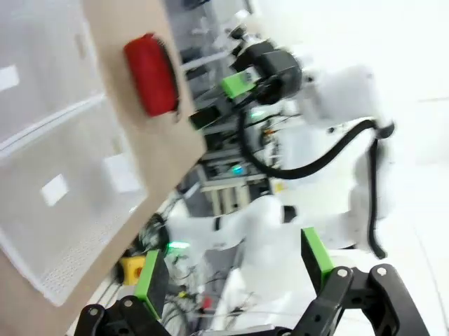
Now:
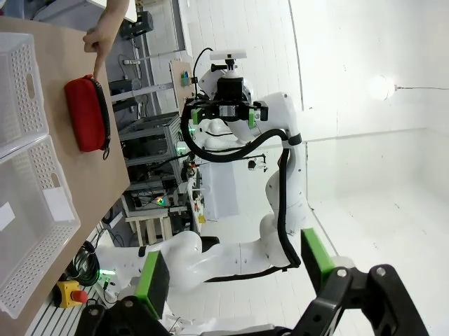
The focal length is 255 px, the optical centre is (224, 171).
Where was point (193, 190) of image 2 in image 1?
[271, 157]
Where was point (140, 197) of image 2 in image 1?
[216, 167]
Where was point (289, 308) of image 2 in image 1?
hidden
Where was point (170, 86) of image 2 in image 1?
hidden
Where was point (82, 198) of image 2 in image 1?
[151, 166]
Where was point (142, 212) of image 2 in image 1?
[218, 181]
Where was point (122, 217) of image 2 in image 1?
[199, 186]
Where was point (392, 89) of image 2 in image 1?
out of view
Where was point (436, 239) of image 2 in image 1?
out of view
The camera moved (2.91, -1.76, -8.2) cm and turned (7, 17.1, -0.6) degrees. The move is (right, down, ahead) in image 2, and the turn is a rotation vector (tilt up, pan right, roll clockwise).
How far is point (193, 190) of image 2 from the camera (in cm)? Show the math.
Match in image 1: (271, 157)
Lens distortion: small
With the camera's turn undone = (271, 157) rotated by (-7, -17.1, 0.6) degrees = (194, 189)
Disparity in x = 194 - 193 = 1 px, too small to triangulate
Estimated depth ≈ 265.7 cm
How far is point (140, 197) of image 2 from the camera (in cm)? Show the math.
Match in image 1: (216, 167)
Lens distortion: small
With the camera's turn undone = (216, 167) rotated by (-7, -17.1, 0.6) degrees = (136, 199)
Disparity in x = 136 - 140 = -4 px, too small to triangulate
Estimated depth ≈ 278.8 cm
